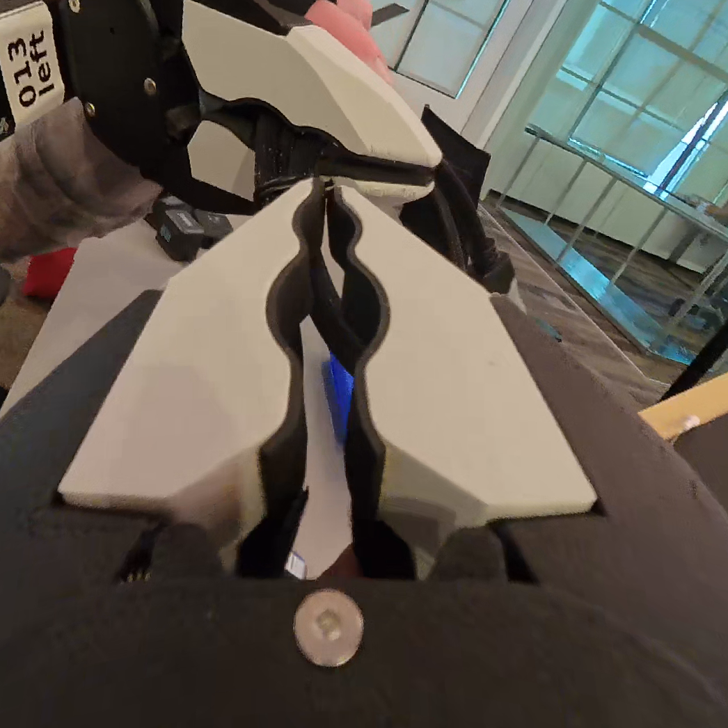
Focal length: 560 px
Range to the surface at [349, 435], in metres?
0.086

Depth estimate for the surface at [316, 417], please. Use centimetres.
67.8

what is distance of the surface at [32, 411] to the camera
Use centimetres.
7.4

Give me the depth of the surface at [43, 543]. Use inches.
2.5

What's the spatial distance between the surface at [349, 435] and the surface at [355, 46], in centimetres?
14.4

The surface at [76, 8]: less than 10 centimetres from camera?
Nope

